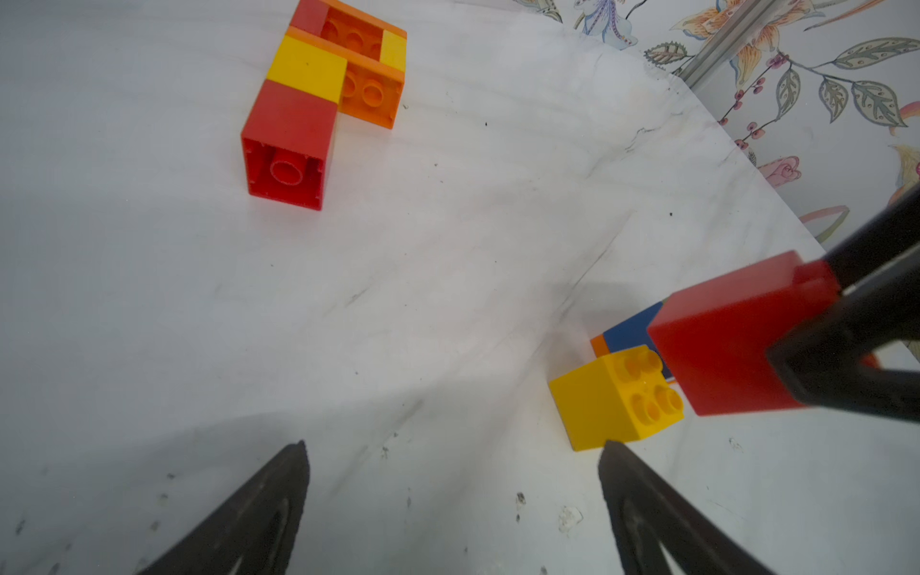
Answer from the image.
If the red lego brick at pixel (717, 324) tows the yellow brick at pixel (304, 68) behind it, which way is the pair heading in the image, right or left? right
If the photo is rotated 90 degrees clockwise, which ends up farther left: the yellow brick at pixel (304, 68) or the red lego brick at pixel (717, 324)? the red lego brick
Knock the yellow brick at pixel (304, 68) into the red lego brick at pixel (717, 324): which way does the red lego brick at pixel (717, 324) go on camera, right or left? right
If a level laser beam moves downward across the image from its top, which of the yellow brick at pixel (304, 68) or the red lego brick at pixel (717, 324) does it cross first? the yellow brick
